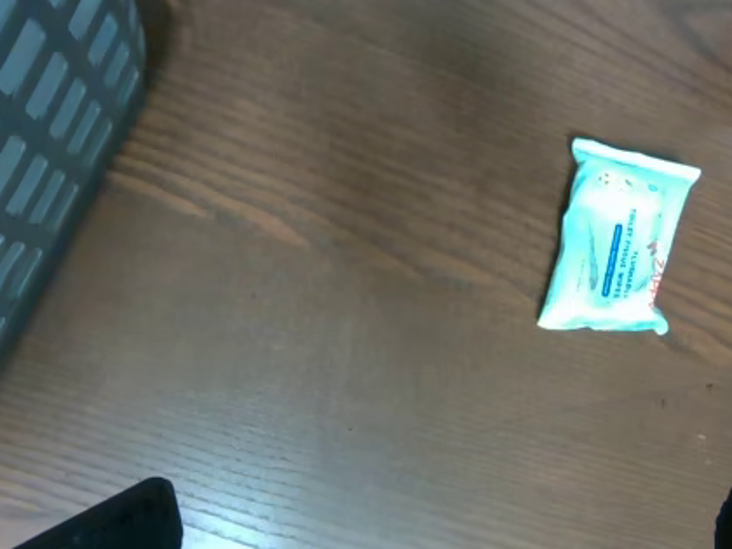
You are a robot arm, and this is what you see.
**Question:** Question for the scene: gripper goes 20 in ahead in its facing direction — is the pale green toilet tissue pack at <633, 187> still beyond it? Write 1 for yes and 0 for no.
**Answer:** 0

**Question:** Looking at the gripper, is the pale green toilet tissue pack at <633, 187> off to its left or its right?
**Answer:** right

